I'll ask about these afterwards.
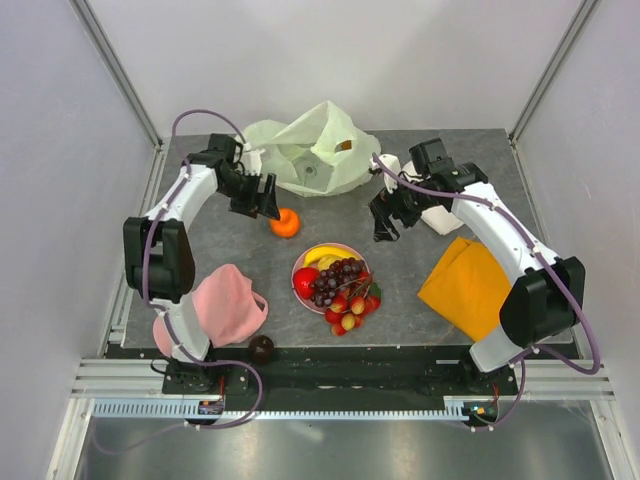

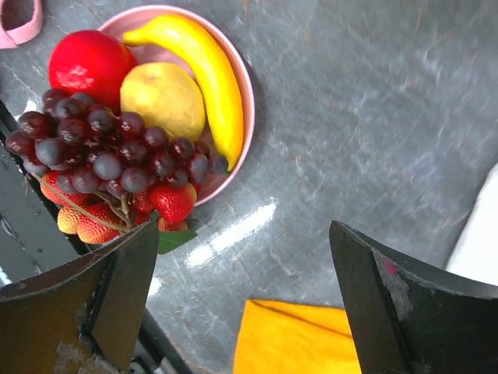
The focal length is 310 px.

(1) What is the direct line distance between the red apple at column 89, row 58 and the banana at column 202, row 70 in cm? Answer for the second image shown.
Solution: 9.6 centimetres
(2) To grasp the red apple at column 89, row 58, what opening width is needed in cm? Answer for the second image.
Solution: 6.5 centimetres
